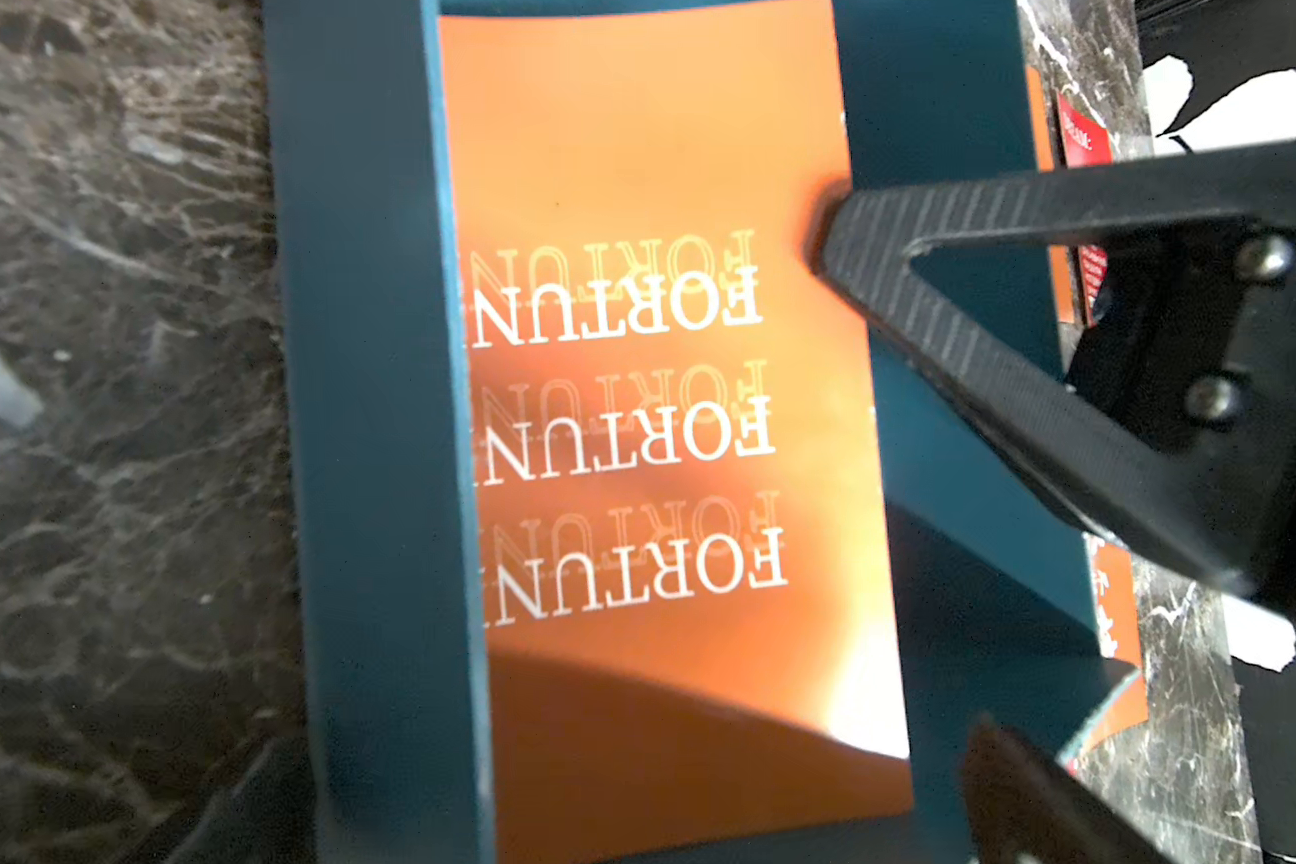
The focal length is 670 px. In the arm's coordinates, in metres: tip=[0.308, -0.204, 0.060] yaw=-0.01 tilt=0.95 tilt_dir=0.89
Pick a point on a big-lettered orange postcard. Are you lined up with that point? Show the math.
Big-lettered orange postcard: pixel (675, 436)
Going straight down, the gripper lands at: (571, 735)
Gap right in the picture ≈ 0.012 m
Gap up in the picture ≈ 0.044 m
Picture right, in the arm's axes = (cos(yaw), sin(yaw)) = (cos(-0.01), sin(-0.01)) = (1.000, -0.010)
Picture up, in the arm's axes = (-sin(yaw), cos(yaw)) = (0.010, 1.000)
Move = gap right * picture right + gap up * picture up = 0.012 * (1.000, -0.010) + 0.044 * (0.010, 1.000) = (0.012, 0.044) m
Target = tip + move = (0.308, -0.204) + (0.012, 0.044) = (0.320, -0.160) m
Distance to move = sqrt(0.012^2 + 0.044^2) = 0.046 m
Lined up (within 0.02 m)? 0.046 >= 0.02, so no
